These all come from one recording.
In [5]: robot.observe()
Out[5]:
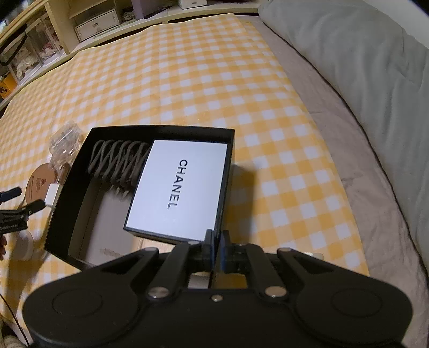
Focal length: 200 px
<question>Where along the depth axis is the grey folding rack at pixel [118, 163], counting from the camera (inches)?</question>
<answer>8.7</answer>
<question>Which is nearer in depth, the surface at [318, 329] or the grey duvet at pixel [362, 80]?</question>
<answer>surface at [318, 329]</answer>
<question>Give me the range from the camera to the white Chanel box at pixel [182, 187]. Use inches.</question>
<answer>7.8</answer>
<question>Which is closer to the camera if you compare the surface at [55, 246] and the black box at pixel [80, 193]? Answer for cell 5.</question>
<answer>surface at [55, 246]</answer>
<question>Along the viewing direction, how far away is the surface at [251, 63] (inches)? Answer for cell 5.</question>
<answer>13.8</answer>
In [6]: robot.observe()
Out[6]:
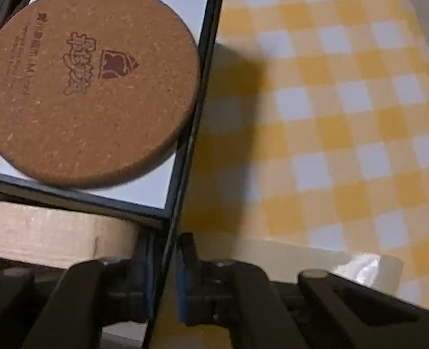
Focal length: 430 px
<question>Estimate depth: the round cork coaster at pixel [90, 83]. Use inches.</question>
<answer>6.5</answer>
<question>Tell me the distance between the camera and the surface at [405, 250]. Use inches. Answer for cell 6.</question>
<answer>8.6</answer>
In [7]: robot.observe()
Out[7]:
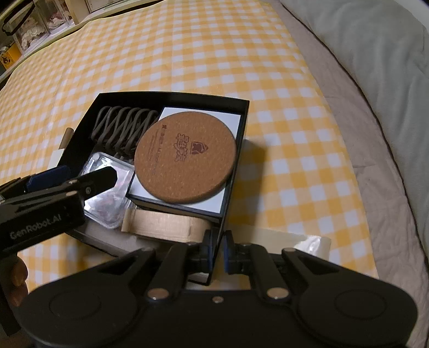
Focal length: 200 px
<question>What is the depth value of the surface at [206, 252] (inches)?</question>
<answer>3.5</answer>
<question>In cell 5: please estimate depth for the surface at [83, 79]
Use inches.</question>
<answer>14.9</answer>
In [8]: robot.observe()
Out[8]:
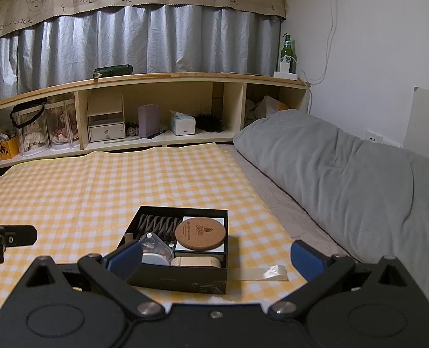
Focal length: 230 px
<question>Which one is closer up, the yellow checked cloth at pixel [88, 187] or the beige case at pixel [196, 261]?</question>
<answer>beige case</answer>
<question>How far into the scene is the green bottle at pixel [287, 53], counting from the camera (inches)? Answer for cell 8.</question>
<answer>41.3</answer>
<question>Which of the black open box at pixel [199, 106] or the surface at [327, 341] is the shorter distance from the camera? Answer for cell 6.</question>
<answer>surface at [327, 341]</answer>
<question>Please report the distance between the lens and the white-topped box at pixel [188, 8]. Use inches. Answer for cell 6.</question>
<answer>7.5</answer>
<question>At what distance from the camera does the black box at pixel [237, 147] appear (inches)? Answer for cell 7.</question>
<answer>7.4</answer>
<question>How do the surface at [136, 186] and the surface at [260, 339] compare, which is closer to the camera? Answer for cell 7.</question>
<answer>surface at [260, 339]</answer>
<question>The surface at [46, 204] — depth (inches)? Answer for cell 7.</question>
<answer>3.3</answer>
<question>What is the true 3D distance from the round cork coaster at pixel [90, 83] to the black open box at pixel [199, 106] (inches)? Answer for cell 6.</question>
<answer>1.8</answer>
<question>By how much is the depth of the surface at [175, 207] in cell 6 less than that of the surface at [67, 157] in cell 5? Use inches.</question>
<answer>4.9</answer>
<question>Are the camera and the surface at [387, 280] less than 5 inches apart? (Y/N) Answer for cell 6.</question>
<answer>N</answer>
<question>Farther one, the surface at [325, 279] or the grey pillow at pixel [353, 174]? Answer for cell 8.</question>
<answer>grey pillow at pixel [353, 174]</answer>
